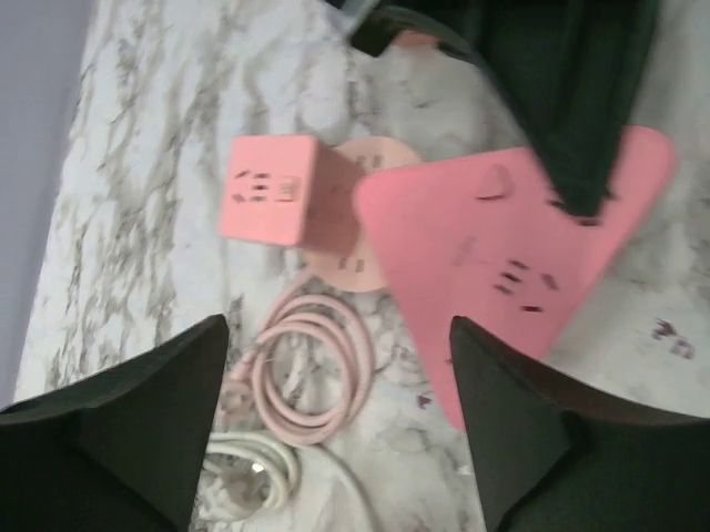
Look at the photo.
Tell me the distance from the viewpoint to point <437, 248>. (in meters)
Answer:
Roughly 0.20 m
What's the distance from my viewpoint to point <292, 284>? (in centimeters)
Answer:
Roughly 33 cm
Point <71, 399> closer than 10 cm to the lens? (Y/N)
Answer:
Y
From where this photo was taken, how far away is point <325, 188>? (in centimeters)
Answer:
Roughly 23 cm
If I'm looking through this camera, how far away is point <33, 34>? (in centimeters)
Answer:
Roughly 48 cm
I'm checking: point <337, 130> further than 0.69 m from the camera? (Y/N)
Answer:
N
